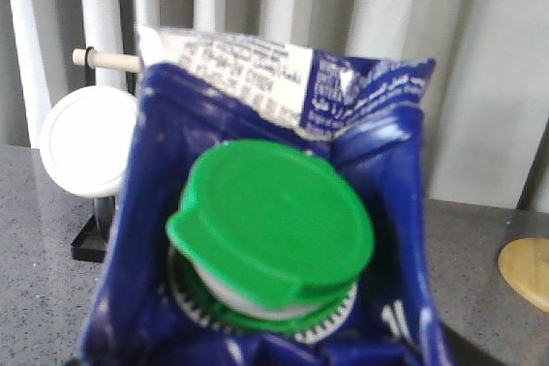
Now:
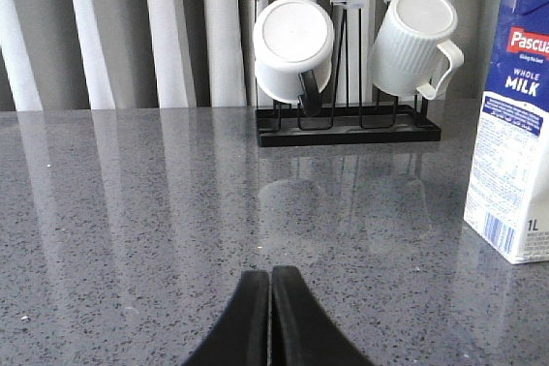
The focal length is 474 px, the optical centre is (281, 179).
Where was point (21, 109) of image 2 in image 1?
out of view
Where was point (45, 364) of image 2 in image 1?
out of view
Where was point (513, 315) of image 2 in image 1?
out of view
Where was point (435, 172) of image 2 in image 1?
out of view
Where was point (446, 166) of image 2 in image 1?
hidden
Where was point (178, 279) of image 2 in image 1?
out of view
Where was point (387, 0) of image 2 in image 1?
hidden
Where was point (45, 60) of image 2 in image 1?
out of view
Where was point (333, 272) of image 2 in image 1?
out of view
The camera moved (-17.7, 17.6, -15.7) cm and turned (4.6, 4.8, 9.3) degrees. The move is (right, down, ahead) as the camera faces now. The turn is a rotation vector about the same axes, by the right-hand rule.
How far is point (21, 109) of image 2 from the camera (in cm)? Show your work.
Same point in image 1: out of view, so can't triangulate
Depth by eye ≈ 74.1 cm
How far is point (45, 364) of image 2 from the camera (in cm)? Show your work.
Same point in image 1: out of view, so can't triangulate
Depth by eye ≈ 25.5 cm
